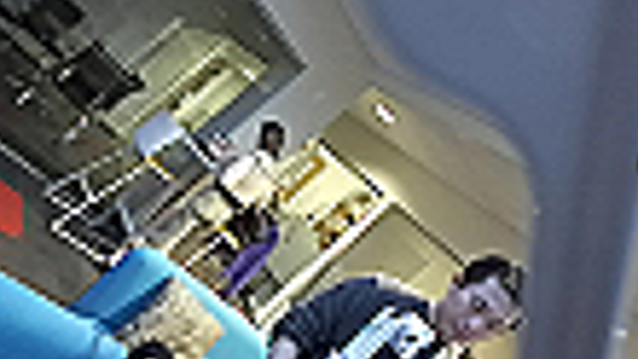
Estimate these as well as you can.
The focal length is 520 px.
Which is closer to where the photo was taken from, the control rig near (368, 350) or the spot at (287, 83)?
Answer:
The control rig near (368, 350)
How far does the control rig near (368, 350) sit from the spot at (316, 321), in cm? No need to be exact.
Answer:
25 cm
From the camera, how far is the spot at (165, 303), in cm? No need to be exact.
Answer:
214 cm
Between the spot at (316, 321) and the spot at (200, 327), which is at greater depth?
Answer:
The spot at (200, 327)
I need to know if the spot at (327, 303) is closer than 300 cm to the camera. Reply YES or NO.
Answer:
YES
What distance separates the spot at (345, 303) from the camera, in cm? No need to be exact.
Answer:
161 cm
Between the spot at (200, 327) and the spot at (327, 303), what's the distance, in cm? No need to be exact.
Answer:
88 cm
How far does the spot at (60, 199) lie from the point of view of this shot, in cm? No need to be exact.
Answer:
430 cm
